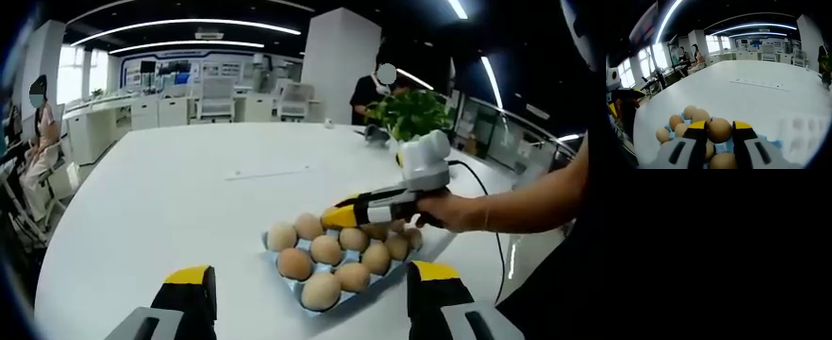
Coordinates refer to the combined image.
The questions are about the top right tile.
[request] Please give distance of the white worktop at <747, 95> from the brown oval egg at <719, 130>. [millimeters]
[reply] Roughly 178 millimeters.
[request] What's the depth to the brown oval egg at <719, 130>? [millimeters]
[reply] Looks like 101 millimeters.
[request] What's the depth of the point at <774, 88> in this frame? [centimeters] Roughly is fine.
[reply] The depth is 24 centimeters.
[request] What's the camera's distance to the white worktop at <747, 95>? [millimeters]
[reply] About 245 millimeters from the camera.
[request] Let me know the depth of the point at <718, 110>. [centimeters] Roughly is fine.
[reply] Estimated at 21 centimeters.
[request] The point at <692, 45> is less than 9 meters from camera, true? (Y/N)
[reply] Y.
